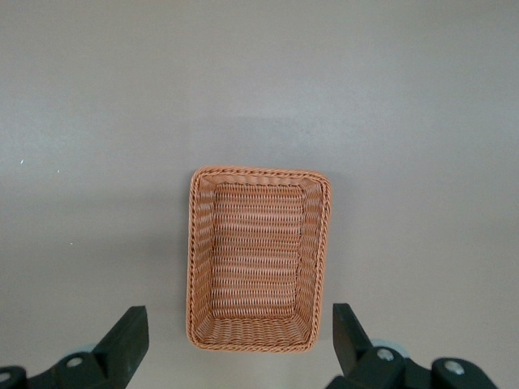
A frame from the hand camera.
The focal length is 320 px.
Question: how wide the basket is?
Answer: 24.0 cm

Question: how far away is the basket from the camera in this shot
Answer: 60.4 cm

